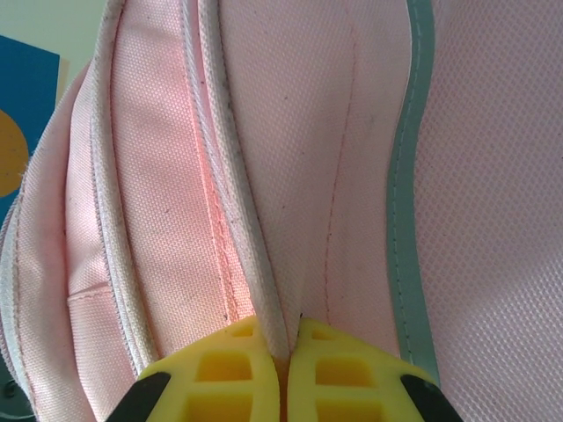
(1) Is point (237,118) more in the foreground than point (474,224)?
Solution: Yes
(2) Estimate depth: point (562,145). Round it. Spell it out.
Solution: Eleven centimetres
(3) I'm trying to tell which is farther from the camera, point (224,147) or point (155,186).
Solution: Point (155,186)
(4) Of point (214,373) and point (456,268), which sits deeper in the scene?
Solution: Point (456,268)
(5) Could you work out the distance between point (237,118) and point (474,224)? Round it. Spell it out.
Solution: Eight centimetres
